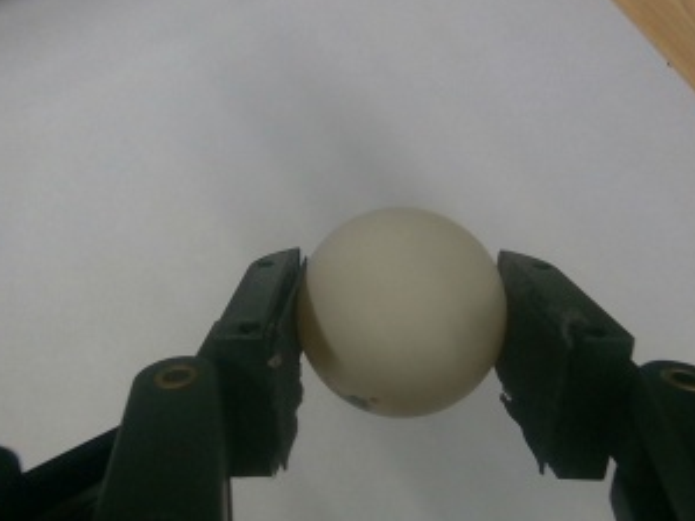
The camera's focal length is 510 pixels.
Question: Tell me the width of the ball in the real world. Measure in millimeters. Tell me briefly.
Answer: Approximately 36 millimetres.

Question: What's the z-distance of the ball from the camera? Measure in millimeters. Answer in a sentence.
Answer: Its depth is about 87 millimetres.

